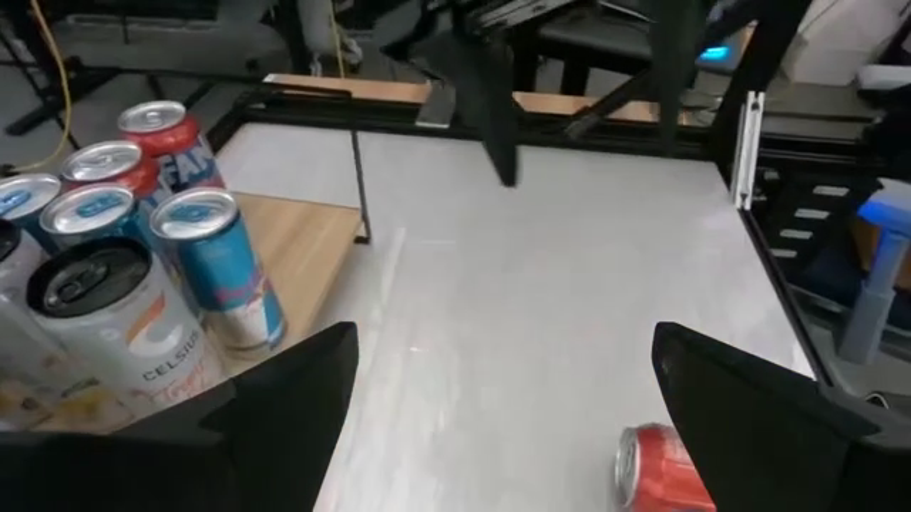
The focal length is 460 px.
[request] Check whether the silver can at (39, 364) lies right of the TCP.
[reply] no
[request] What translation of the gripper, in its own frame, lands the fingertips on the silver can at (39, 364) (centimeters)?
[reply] 24.7 left, 8.7 down, 12.4 forward
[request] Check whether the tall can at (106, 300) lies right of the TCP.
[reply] no
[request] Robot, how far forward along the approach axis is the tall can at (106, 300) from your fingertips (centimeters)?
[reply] 9.9
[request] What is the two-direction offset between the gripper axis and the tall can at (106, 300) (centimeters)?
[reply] 17.8 left, 3.6 down
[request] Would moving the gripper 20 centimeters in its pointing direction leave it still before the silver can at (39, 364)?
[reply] no
